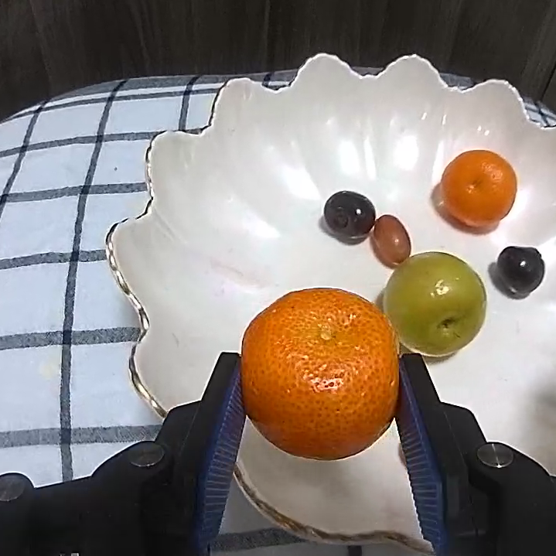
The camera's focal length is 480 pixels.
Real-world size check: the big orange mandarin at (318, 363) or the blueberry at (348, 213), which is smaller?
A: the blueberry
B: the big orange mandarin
A: the blueberry
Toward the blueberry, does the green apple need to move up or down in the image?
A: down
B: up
B: up
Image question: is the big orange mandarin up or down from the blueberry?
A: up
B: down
B: down
